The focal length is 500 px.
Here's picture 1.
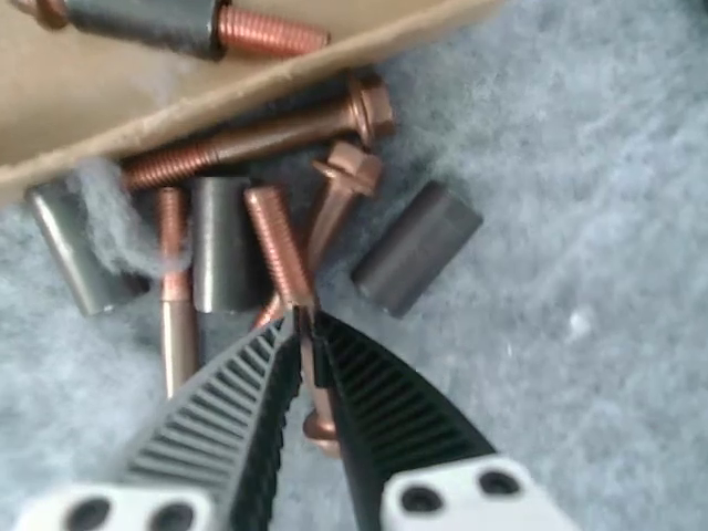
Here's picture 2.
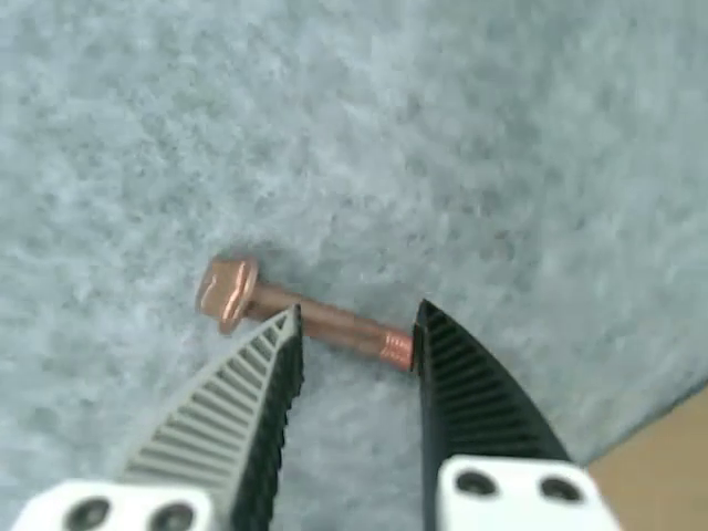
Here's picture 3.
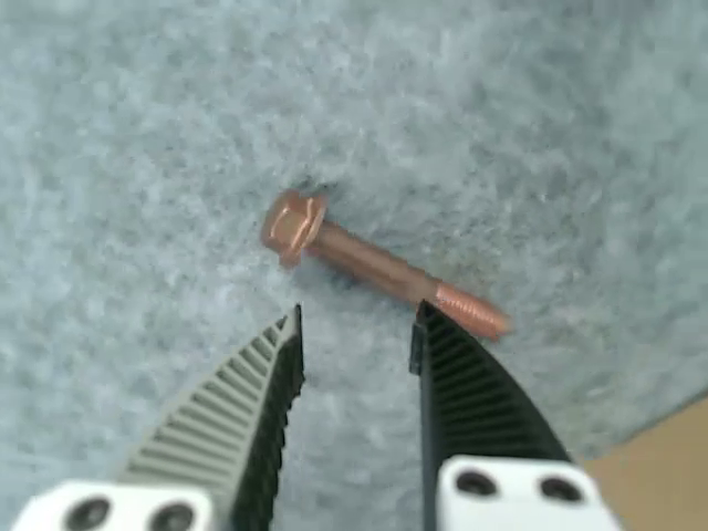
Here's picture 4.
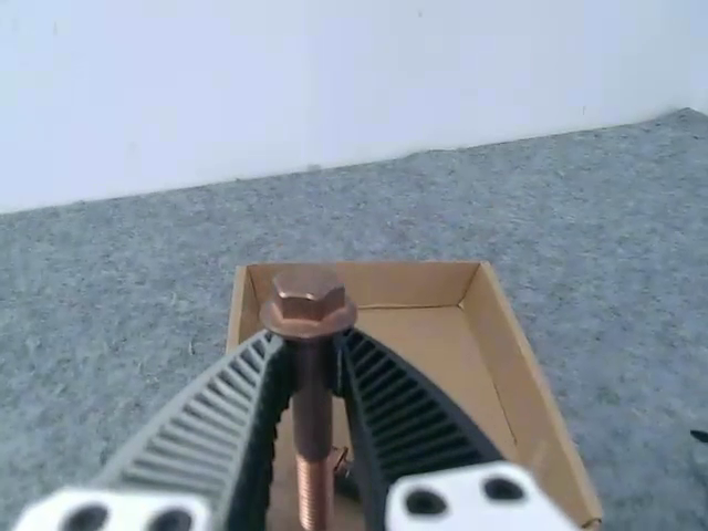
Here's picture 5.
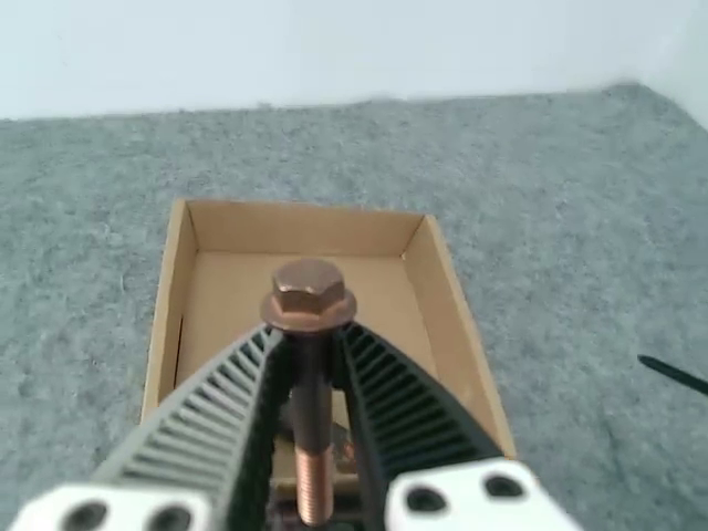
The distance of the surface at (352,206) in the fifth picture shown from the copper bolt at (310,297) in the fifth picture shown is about 28.9cm.
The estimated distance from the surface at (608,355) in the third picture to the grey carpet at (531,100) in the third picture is 8.5cm.
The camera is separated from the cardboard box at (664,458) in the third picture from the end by 15.4cm.
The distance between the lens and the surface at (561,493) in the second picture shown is 7.5cm.
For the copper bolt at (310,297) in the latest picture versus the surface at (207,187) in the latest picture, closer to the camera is the copper bolt at (310,297) in the latest picture.
